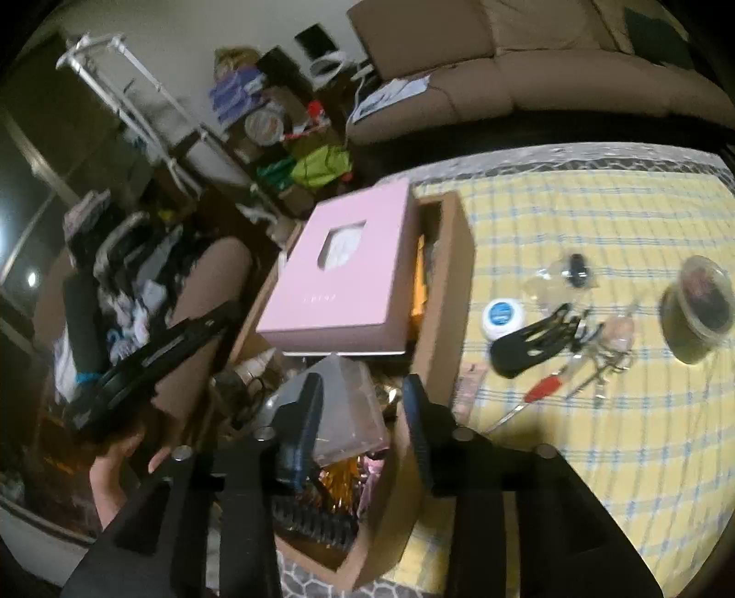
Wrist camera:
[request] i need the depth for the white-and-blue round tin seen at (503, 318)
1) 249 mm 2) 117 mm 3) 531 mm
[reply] 1) 249 mm
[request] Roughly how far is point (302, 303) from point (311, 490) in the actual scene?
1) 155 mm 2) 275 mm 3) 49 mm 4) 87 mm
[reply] 1) 155 mm
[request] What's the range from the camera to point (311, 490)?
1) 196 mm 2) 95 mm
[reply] 1) 196 mm
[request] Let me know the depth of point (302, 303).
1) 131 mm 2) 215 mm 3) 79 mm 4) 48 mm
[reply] 2) 215 mm
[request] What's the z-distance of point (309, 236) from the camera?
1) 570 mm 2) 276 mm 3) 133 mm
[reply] 2) 276 mm
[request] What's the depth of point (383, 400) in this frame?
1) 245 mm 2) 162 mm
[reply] 1) 245 mm
